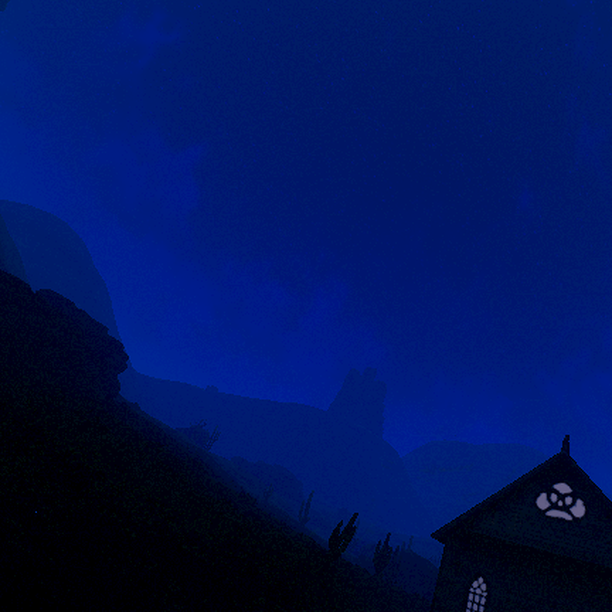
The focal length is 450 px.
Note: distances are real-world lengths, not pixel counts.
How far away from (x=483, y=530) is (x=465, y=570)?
82.0 inches

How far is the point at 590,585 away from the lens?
666 inches

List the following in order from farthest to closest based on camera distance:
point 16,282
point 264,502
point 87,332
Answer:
point 264,502
point 87,332
point 16,282

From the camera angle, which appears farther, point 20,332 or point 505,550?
point 20,332

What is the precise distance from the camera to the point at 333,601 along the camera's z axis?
18.0m

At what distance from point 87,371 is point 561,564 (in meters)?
33.9

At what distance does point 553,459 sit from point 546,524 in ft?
9.98

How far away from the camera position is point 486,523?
2070 cm

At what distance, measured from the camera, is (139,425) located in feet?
125

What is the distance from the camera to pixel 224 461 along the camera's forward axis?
75.0 m

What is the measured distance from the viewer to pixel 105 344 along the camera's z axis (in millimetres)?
43150

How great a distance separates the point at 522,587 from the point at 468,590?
2483 millimetres

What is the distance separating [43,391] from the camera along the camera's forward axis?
25.3 metres

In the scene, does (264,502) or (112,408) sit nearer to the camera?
(112,408)

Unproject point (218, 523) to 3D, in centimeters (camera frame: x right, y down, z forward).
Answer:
(-354, 895, 1816)

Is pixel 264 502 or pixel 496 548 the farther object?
pixel 264 502

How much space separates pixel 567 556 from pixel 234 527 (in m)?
14.7

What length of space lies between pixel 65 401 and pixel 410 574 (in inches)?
1575

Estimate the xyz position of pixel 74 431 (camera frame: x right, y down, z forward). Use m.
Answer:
(-9.92, 5.51, 20.24)

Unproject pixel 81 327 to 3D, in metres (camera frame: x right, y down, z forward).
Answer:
(-17.85, 1.99, 38.57)

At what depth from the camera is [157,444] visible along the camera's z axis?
90.9ft

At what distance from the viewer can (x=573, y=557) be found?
702 inches

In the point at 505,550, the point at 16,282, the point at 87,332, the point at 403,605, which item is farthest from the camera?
the point at 87,332
